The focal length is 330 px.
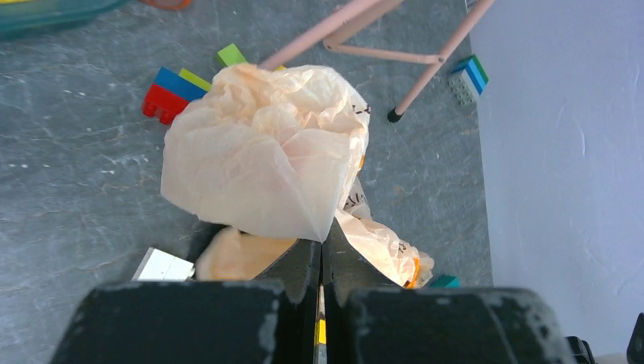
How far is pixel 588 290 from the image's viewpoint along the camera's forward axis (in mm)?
562

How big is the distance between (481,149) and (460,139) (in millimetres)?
77

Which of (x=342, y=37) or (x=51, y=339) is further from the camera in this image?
(x=342, y=37)

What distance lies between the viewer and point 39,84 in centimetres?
28.1

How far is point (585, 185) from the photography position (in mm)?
566

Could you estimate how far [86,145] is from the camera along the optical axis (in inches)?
11.65

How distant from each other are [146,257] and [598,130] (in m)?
0.692

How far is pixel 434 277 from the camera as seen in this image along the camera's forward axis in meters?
0.557

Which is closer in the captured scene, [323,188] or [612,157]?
[323,188]

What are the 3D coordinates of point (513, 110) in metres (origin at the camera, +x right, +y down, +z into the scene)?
(0.378, -0.149, 0.663)

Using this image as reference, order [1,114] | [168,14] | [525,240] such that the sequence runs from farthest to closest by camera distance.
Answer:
[525,240]
[168,14]
[1,114]

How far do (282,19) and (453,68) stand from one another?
37.7 centimetres

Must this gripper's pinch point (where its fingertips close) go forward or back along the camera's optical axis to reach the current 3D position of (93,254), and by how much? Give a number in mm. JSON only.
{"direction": "forward", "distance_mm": 142}

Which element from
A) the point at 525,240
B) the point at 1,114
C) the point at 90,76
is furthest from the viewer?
the point at 525,240

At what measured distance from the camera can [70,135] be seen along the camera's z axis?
0.951 feet

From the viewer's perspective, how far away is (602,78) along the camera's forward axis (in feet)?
1.798

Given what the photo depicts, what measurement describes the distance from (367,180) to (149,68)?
30.9cm

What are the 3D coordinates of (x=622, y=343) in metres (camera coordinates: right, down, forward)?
(0.476, 0.258, 0.527)

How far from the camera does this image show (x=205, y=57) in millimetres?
366

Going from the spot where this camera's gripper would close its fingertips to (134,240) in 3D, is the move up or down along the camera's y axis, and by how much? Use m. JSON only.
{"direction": "down", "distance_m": 0.035}

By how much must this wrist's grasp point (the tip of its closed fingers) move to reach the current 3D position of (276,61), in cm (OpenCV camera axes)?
(-5.0, -14.2, 18.4)

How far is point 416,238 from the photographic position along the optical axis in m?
0.539

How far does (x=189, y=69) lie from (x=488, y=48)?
24.91 inches

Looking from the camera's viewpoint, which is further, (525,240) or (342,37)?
(525,240)

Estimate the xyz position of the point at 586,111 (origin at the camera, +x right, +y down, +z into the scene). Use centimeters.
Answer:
(45.0, -12.5, 56.6)

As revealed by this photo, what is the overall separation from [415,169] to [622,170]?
33.2 cm

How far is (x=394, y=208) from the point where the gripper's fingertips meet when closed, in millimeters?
382
